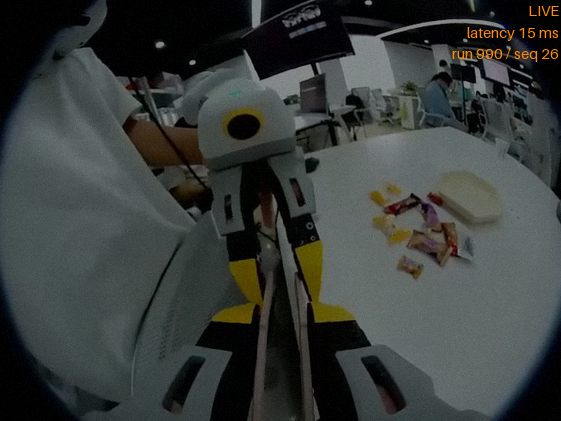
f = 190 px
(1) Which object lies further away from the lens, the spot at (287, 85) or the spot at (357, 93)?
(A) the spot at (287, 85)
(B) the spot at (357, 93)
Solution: A
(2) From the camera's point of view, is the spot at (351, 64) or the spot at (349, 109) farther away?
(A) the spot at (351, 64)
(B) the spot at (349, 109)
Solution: A
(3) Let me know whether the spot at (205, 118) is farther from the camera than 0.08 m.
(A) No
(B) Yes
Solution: B
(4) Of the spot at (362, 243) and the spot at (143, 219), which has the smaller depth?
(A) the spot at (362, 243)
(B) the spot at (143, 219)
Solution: B
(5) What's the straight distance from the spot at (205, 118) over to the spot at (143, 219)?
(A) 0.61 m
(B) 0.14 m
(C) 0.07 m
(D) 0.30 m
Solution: B
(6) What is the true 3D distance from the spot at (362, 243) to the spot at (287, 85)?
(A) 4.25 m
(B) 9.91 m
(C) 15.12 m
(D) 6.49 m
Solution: A
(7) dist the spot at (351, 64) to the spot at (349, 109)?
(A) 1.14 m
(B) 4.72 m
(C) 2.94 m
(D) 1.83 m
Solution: C
